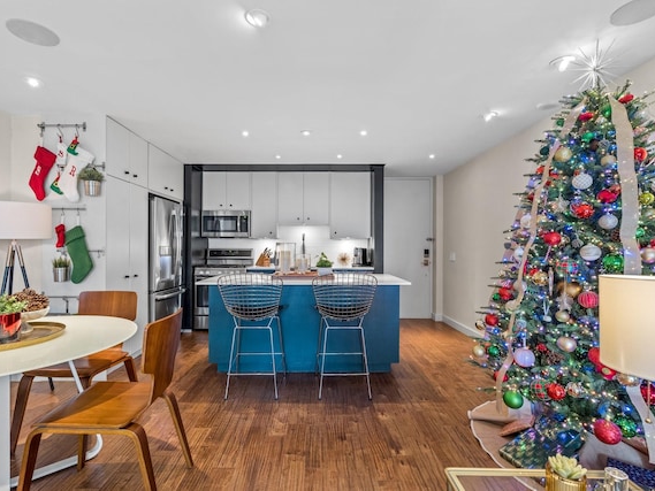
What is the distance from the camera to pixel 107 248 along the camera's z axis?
329 centimetres

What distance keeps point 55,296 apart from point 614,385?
4.20m

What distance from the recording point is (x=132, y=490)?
1.73 meters

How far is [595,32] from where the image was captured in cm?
195

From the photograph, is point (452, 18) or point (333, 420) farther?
point (333, 420)

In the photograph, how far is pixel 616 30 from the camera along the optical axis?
1.93 m

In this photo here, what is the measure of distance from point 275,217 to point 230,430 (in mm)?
3371

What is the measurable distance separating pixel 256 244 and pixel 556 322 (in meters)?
4.32

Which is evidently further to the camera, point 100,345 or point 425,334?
point 425,334

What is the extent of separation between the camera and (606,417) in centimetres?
154

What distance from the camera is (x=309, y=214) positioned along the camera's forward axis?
522cm

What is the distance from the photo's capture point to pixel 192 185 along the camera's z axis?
5058mm

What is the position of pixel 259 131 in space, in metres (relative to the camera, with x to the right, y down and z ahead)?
(-0.72, -1.20, 3.66)

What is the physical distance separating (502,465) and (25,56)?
3.81 m

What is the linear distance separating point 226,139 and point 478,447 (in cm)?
369

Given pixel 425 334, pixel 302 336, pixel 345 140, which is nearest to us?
pixel 302 336

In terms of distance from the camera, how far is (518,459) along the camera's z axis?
1893mm

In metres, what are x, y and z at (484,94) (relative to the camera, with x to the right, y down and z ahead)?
(1.24, -1.20, 2.76)

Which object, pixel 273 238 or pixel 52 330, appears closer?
pixel 52 330

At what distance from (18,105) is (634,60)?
15.7 feet

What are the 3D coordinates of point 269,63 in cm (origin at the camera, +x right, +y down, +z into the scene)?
(-38, -121, 230)

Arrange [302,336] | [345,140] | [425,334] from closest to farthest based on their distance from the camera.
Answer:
[302,336], [345,140], [425,334]

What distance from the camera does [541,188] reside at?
1850mm
